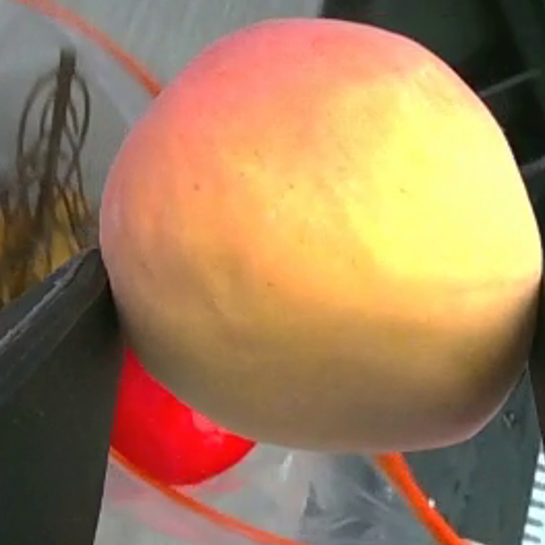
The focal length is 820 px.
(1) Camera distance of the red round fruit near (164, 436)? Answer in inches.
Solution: 13.7
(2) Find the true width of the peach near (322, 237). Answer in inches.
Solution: 2.8
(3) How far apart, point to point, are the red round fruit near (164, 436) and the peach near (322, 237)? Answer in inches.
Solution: 10.3
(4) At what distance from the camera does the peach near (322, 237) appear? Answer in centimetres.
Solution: 11.8
